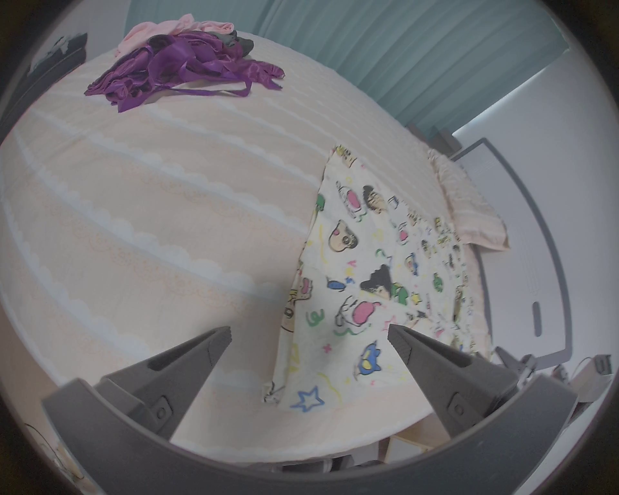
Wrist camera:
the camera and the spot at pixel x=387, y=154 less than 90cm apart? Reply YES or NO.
YES.
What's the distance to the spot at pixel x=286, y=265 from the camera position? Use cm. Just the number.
16.0
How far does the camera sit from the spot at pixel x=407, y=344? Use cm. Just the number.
7.1
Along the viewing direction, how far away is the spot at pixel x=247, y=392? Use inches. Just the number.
4.1
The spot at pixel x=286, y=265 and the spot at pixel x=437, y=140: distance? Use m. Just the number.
1.774
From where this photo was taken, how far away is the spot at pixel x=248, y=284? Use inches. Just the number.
5.4
